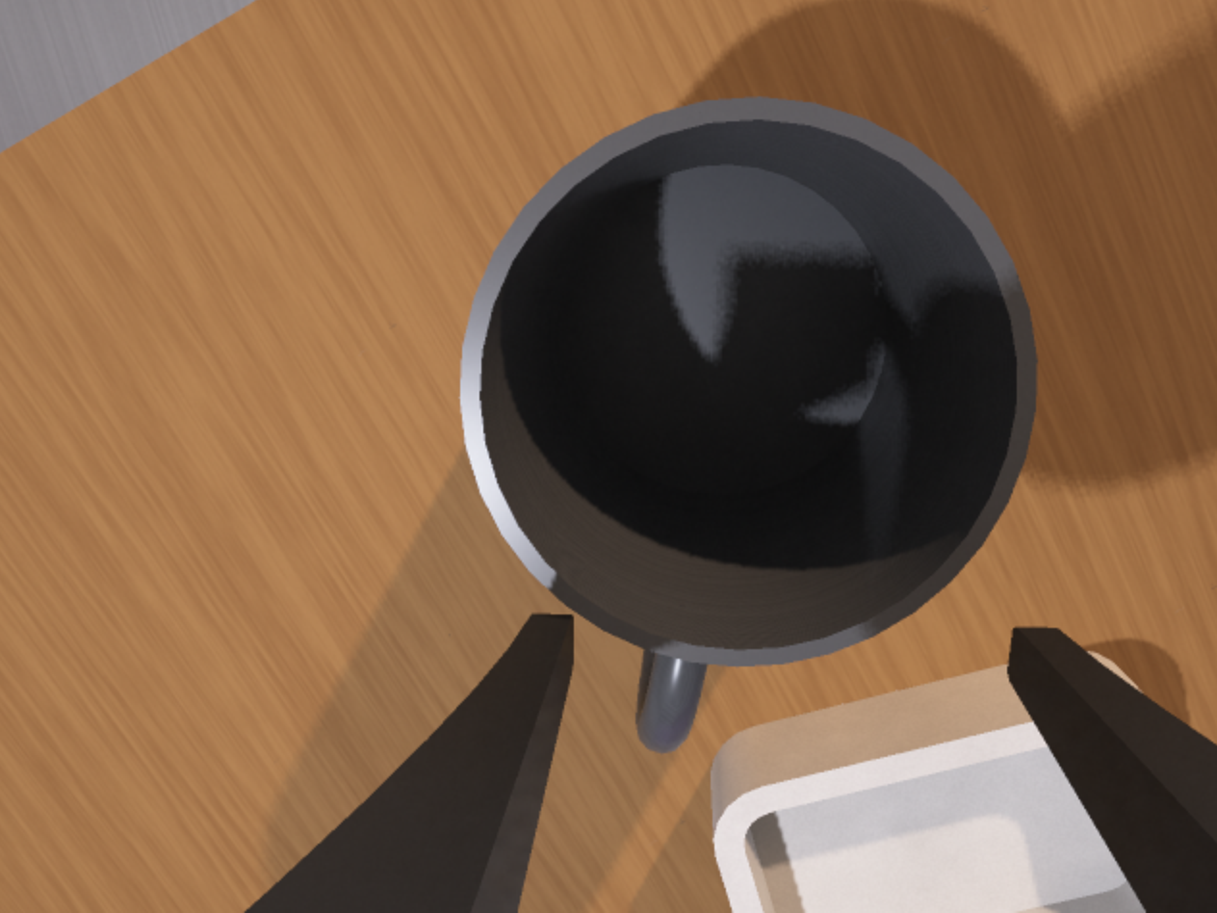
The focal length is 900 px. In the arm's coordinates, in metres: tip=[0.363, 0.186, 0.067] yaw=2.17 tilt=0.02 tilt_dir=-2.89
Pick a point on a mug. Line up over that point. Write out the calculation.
Mug: pixel (746, 388)
Where the gripper would land: (751, 494)
Error right in the picture ≈ -0.003 m
Error up in the picture ≈ 0.029 m
Picture right, in the arm's axes = (cos(yaw), sin(yaw)) = (cos(2.17), sin(2.17)) = (-0.564, 0.826)
Picture up, in the arm's axes = (-sin(yaw), cos(yaw)) = (-0.826, -0.564)
Move = error right * picture right + error up * picture up = -0.003 * (-0.564, 0.826) + 0.029 * (-0.826, -0.564) = (-0.022, -0.019) m
New position = tip + move = (0.363, 0.186) + (-0.022, -0.019) = (0.341, 0.167) m
Distance to move = sqrt((-0.022)^2 + (-0.019)^2) = 0.029 m
Already lined up (within 0.02 m)? 0.029 >= 0.02, so no
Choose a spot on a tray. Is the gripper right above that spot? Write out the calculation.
Tray: pixel (911, 827)
Where the gripper would land: (751, 494)
Error right in the picture ≈ 0.050 m
Error up in the picture ≈ -0.096 m
Picture right, in the arm's axes = (cos(yaw), sin(yaw)) = (cos(2.17), sin(2.17)) = (-0.564, 0.826)
Picture up, in the arm's axes = (-sin(yaw), cos(yaw)) = (-0.826, -0.564)
Move = error right * picture right + error up * picture up = 0.050 * (-0.564, 0.826) + (-0.096) * (-0.826, -0.564) = (0.051, 0.095) m
New position = tip + move = (0.363, 0.186) + (0.051, 0.095) = (0.414, 0.281) m
Distance to move = sqrt(0.051^2 + 0.095^2) = 0.108 m
Lined up (within 0.02 m)? 0.108 >= 0.02, so no
